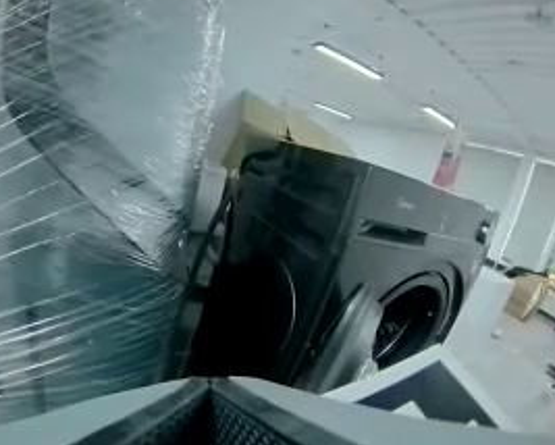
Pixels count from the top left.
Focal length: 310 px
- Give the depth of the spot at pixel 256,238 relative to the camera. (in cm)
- Close to 84.7 centimetres.
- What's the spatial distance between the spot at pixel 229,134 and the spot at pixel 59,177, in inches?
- roughly 65.6 inches
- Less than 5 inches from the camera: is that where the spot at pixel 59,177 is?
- No
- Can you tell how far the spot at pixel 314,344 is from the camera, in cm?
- That's 61.4 centimetres.
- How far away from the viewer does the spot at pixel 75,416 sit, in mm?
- 70 millimetres or so.
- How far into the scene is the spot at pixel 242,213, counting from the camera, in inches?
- That's 37.8 inches.
